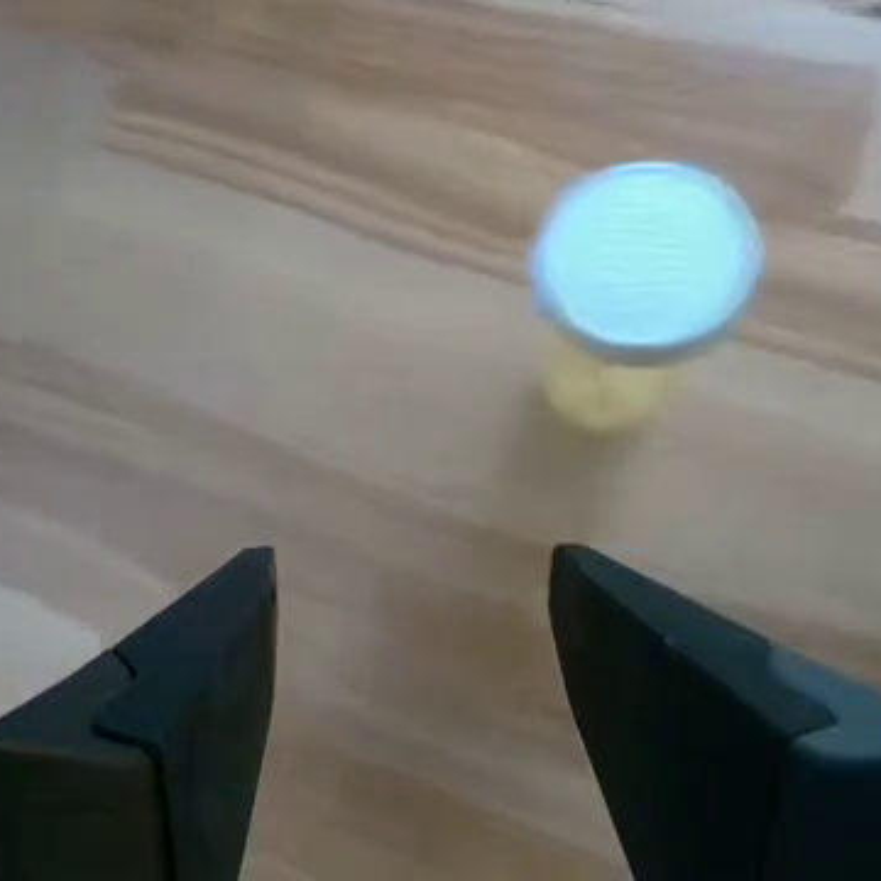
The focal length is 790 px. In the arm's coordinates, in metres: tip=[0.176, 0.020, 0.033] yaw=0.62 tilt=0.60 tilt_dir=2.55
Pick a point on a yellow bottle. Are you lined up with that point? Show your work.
Yellow bottle: at (644, 270)
Where the gripper would land if lowered vertically: (463, 580)
Offset right in the image ≈ 0.030 m
Offset up in the image ≈ 0.038 m
Image right, in the arm's axes = (cos(yaw), sin(yaw)) = (cos(0.62), sin(0.62)) = (0.814, 0.581)
Image up, in the arm's axes = (-sin(yaw), cos(yaw)) = (-0.581, 0.814)
Move = offset right * image right + offset up * image up = 0.030 * (0.814, 0.581) + 0.038 * (-0.581, 0.814) = (0.002, 0.048) m
Goal = tip + move = (0.176, 0.020) + (0.002, 0.048) = (0.178, 0.068) m
Distance to move = sqrt(0.002^2 + 0.048^2) = 0.048 m
Lined up (within 0.02 m)? 0.048 >= 0.02, so no
